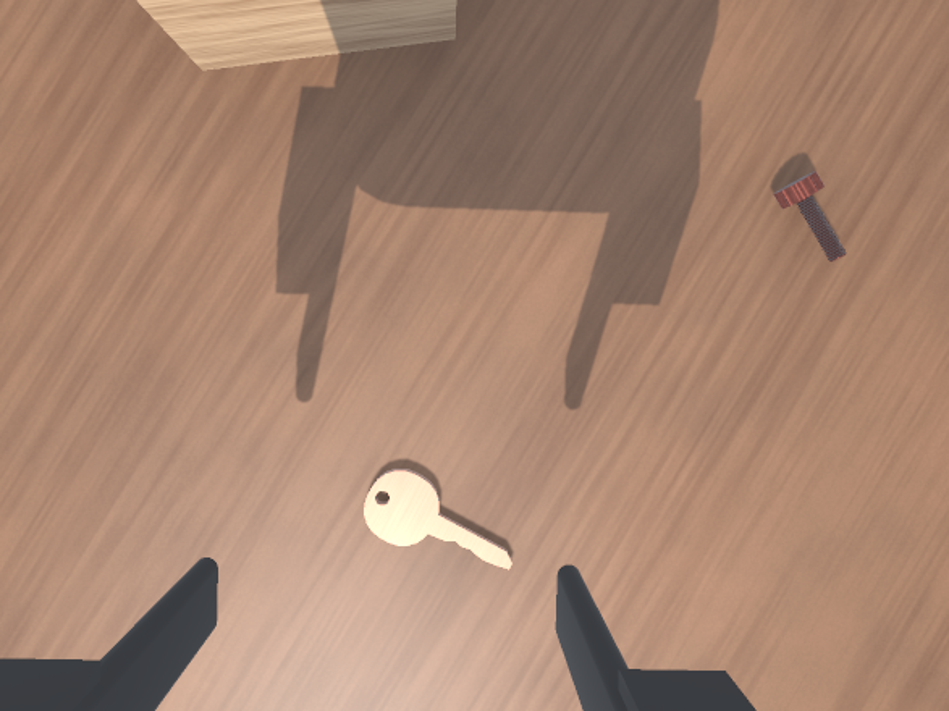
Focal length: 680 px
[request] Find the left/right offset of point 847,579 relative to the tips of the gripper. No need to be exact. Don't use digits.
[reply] One hundred twenty-six millimetres to the right.
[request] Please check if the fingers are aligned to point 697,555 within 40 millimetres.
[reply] Nope.
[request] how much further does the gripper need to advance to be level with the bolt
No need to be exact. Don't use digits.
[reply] Fifty millimetres.
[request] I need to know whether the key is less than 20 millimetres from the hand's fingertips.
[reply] Nope.
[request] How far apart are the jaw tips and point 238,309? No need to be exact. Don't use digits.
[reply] Ninety-four millimetres.
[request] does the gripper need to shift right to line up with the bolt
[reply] Yep.
